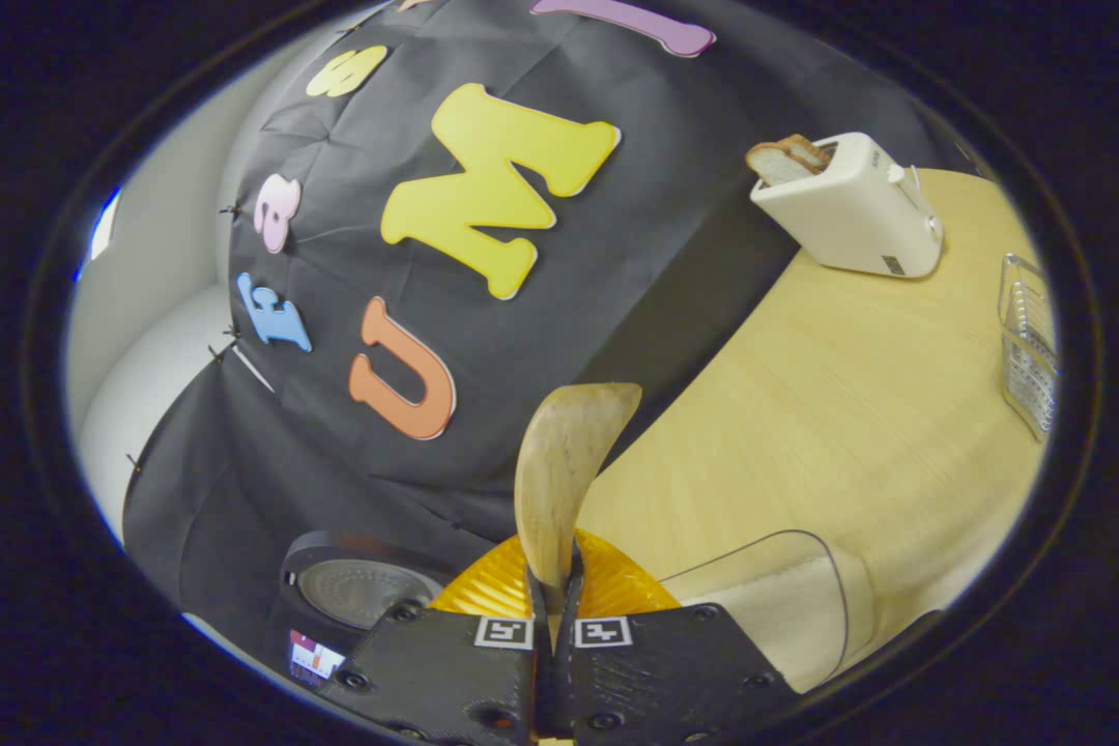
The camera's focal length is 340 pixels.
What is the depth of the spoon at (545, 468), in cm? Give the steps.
Physical size ~ 2.4 cm
Edge pixels: (518, 458), (590, 486)
Size in the image = sqrt((590 - 518)**2 + (486 - 458)**2) = 77 px
Depth = focal length * physical size / size in the image = 340 * 2.4 / 77 = 10.6 cm
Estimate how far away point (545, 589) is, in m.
0.095
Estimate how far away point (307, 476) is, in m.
0.841
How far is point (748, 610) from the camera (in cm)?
22.9
